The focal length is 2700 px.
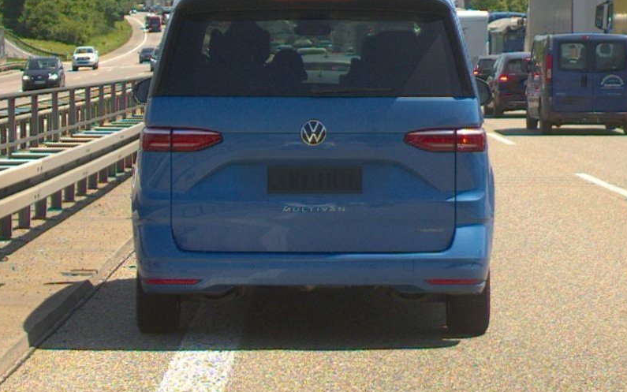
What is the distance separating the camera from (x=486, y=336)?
14.0 meters

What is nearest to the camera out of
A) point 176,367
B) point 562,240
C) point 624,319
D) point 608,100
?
point 176,367

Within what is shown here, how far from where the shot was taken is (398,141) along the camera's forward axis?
13.4 m

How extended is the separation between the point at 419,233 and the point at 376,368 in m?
0.84

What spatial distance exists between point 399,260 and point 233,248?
0.82 meters

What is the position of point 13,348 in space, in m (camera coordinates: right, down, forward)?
(-1.44, 0.73, 13.05)

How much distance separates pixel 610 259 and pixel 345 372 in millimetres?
7705

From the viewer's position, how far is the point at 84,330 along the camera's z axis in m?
14.7

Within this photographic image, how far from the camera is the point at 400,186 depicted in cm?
1344

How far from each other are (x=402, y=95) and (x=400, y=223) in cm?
63

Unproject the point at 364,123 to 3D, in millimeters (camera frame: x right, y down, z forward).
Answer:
(253, -358, 13386)

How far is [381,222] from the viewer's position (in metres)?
13.4

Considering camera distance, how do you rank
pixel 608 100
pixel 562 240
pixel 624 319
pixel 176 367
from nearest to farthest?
pixel 176 367 → pixel 624 319 → pixel 562 240 → pixel 608 100

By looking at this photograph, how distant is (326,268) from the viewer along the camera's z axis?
43.8ft

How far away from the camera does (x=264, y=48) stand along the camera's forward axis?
14867 mm

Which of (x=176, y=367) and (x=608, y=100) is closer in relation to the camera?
(x=176, y=367)

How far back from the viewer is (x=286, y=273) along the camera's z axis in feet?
43.8

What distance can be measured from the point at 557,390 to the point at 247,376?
150cm

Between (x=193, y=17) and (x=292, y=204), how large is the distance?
107cm

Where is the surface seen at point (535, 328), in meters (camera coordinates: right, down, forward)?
(1.23, 0.73, 14.99)

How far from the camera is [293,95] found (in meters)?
13.4
